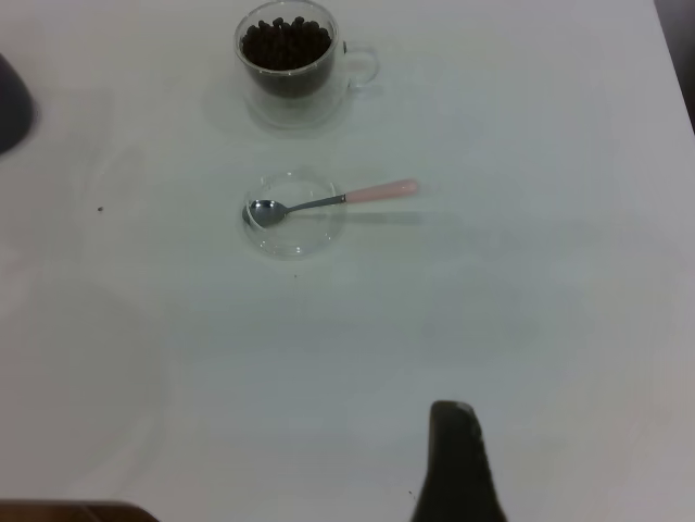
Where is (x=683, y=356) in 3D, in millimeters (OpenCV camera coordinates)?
(243, 63, 473)

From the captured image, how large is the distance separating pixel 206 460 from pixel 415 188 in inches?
10.50

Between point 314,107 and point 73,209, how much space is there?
0.741 feet

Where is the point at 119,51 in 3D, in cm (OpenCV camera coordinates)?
(-21.8, -21.2, 65.7)

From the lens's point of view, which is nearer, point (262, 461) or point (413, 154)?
point (262, 461)

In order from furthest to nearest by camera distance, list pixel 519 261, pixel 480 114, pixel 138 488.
pixel 480 114
pixel 519 261
pixel 138 488

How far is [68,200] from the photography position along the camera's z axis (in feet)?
1.88

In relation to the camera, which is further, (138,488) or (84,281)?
(84,281)

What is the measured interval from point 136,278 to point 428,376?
244 mm

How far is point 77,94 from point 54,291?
8.35 inches

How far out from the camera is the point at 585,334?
0.48m

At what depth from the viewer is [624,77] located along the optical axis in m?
0.60

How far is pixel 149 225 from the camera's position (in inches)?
21.85

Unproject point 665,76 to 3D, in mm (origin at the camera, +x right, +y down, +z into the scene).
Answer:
(290, -170, 597)

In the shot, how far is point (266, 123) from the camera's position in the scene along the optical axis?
23.66 inches

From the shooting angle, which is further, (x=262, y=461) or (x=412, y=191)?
(x=412, y=191)

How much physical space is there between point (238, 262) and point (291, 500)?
19.0 cm

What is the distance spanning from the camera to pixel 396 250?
1.737ft

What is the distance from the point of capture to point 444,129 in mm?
584

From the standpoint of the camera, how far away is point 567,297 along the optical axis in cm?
50.0

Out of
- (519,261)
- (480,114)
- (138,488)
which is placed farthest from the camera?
(480,114)

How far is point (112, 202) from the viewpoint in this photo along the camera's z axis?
0.57 m

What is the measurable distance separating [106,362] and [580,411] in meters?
0.34
